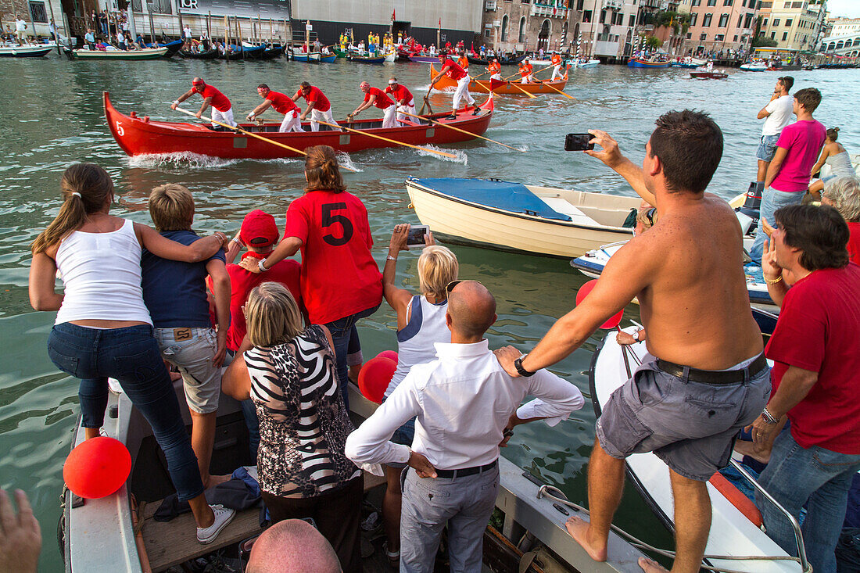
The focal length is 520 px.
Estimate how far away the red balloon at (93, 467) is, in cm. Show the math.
Opposite edges: (63, 467), (131, 467)
Physical span ≈ 29.8 cm
Span in the image = 131 − 63 = 68 px
Depth = focal length × physical span ÷ span in the image = 520 × 29.8 ÷ 68 = 227.9 cm
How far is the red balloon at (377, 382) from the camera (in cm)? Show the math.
Opposite edges: (386, 357), (368, 399)
Physical span ≈ 26.5 cm
Span in the image = √((386 − 368)² + (399 − 357)²) = 46 px
Depth = focal length × physical span ÷ span in the image = 520 × 26.5 ÷ 46 = 299.6 cm
